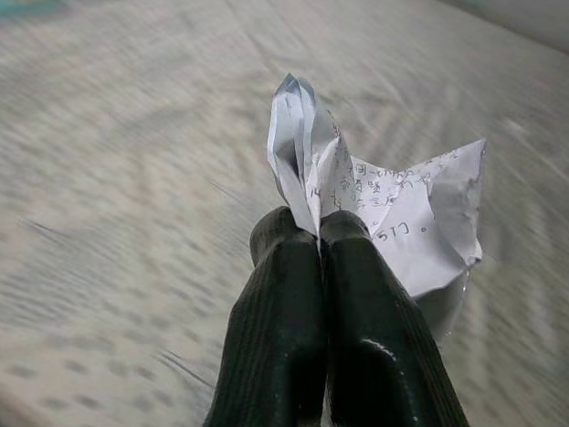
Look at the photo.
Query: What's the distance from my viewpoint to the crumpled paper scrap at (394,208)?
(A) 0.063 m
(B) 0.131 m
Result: (B) 0.131 m
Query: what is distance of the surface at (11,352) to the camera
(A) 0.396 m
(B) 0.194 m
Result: (B) 0.194 m
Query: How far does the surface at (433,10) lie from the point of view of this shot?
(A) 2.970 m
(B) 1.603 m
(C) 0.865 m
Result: (C) 0.865 m
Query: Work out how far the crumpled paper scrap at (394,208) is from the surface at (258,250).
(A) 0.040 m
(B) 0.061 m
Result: (B) 0.061 m
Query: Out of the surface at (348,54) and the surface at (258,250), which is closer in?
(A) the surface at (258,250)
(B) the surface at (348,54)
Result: (A) the surface at (258,250)
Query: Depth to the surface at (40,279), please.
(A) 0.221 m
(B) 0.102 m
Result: (A) 0.221 m
